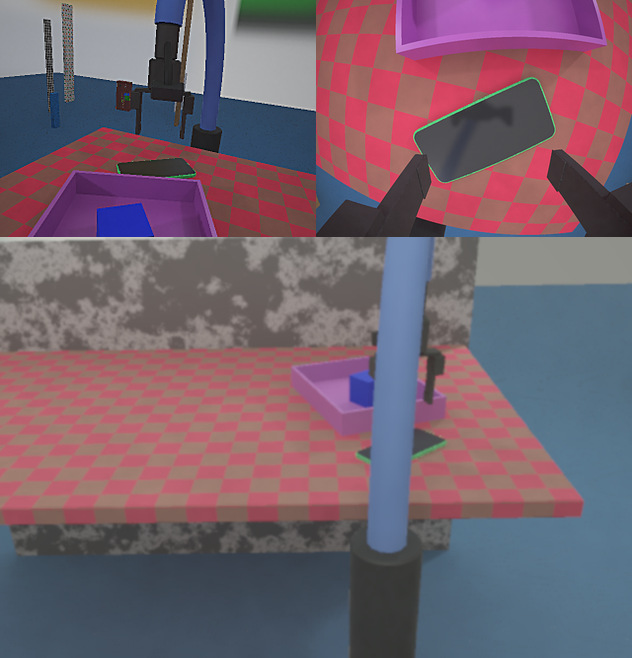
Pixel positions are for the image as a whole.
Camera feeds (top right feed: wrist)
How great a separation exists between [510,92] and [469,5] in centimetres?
10.9

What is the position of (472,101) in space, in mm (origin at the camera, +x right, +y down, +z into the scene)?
(-1, -18, 165)

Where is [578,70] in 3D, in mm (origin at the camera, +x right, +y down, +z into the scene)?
(128, -59, 155)

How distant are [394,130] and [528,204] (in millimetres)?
210

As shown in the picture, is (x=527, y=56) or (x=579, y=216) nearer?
(x=579, y=216)

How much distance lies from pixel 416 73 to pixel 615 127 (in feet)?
0.950

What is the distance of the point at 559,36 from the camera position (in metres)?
0.109

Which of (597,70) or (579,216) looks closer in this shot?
(579,216)

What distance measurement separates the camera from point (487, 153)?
0.551 ft

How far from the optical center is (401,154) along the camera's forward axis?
0.180m

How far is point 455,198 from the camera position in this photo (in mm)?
191

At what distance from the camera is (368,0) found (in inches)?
5.44

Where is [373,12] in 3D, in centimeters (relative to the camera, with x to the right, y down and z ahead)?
(-13.6, -14.2, 14.3)

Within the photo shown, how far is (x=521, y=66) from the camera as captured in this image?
0.515 feet

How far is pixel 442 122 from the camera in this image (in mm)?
162

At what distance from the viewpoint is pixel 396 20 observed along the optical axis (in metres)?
0.108

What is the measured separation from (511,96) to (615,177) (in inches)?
60.38

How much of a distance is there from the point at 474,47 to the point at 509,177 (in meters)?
0.155

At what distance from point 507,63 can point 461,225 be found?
238 mm

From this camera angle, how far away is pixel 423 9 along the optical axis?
0.142 meters
